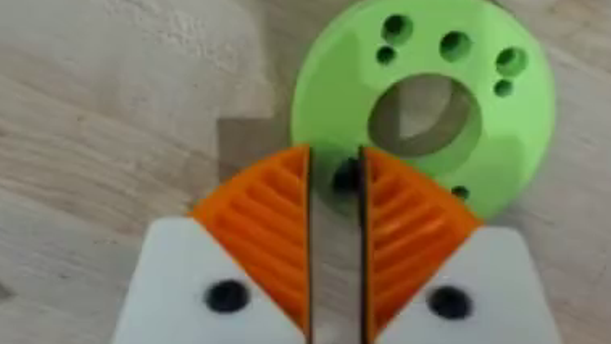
the spot at 170,126 depth estimate: 216 mm.
dist the spot at 344,205 to the spot at 457,178: 40 mm.
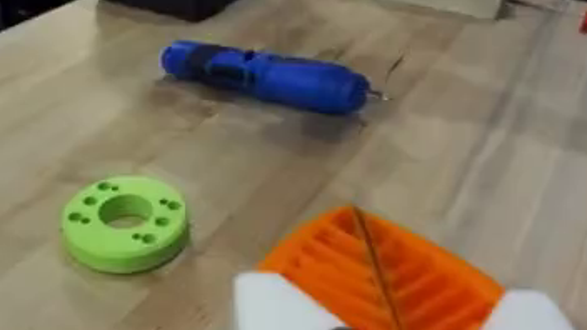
the spot at 122,109 depth estimate: 568 mm.
dist the spot at 487,162 to the spot at 289,205: 185 mm.
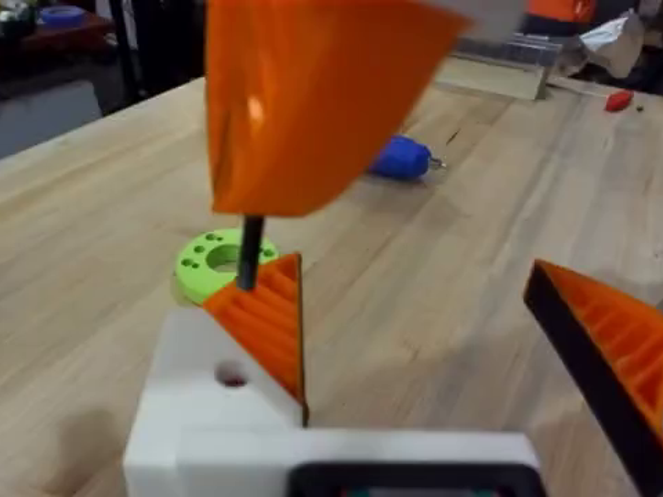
the spot at 582,343 depth estimate: 156 mm.
dist the spot at 165,394 to the spot at 532,182: 544 mm.
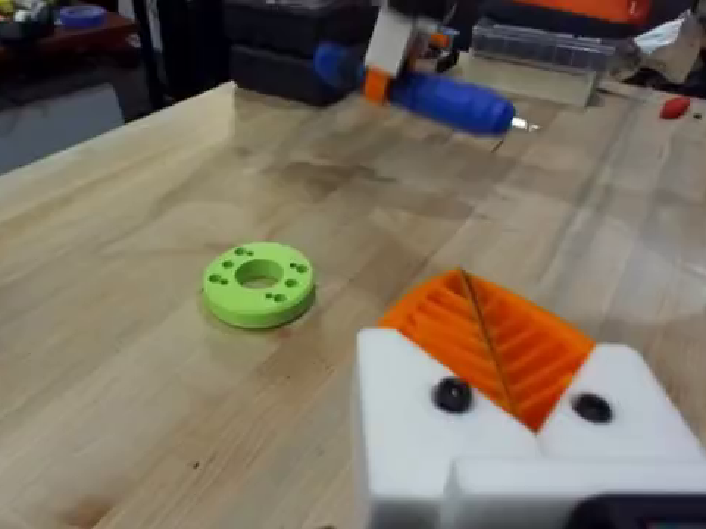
the spot at 91,301 depth estimate: 417 mm.
dist the spot at 80,178 to the spot at 636,141: 669 mm.
